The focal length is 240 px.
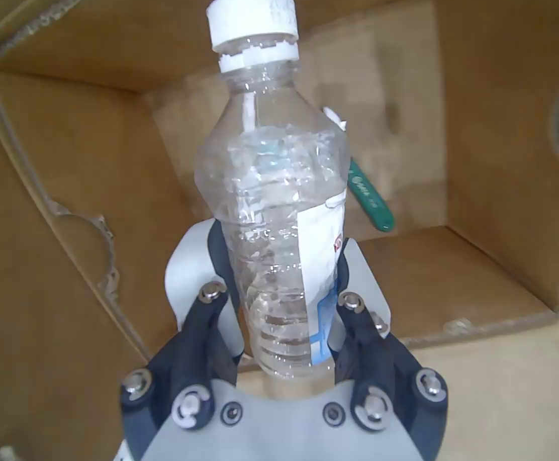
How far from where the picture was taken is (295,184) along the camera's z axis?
3.58 inches

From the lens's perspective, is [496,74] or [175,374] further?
[496,74]

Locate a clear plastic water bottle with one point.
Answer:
[273, 176]

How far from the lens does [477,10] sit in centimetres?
16.1

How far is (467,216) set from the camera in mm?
226

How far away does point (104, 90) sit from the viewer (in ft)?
0.700

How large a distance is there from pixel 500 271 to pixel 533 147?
3.85 inches

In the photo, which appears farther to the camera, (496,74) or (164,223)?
(164,223)

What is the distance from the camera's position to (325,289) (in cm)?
11.5

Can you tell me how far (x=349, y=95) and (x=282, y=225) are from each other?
202 mm

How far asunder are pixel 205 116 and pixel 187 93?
0.089 feet

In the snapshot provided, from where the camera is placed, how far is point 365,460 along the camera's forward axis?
48 mm

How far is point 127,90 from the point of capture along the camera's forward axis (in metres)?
0.240

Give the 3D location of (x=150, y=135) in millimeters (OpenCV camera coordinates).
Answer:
(-138, -101, 258)

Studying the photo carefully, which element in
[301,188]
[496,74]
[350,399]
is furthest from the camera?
[496,74]

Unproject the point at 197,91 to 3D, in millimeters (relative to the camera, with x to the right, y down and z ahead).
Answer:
(-85, -143, 252)

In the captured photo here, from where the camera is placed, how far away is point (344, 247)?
0.123 m

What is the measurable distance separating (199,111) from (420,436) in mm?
298

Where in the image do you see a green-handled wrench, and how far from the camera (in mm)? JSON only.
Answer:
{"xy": [372, 197], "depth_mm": 251}
